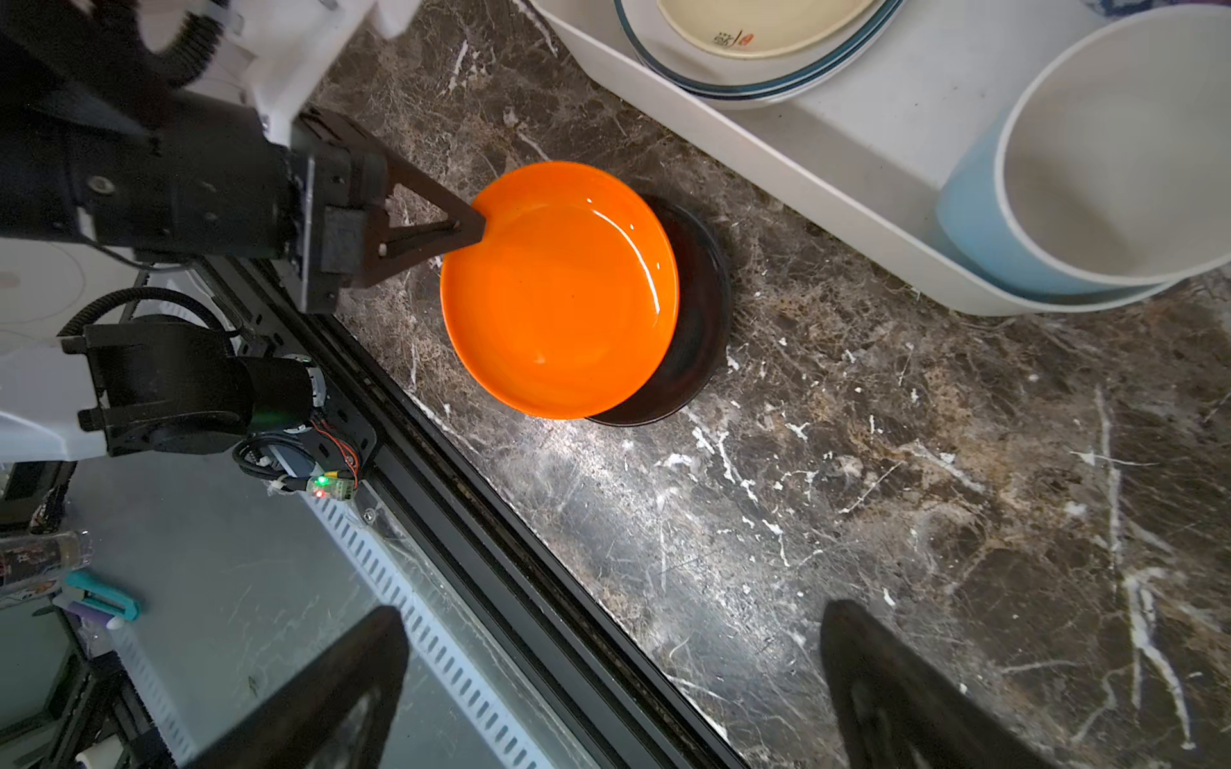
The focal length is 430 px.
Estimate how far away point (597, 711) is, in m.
0.321
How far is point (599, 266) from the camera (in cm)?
27.7
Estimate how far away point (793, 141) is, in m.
0.272
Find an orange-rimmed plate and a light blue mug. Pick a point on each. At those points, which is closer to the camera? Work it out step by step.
Orange-rimmed plate: pixel (561, 292), depth ≈ 28.3 cm
Light blue mug: pixel (1083, 201), depth ≈ 21.3 cm
Comparison: 21.3 < 28.3
Closer: light blue mug
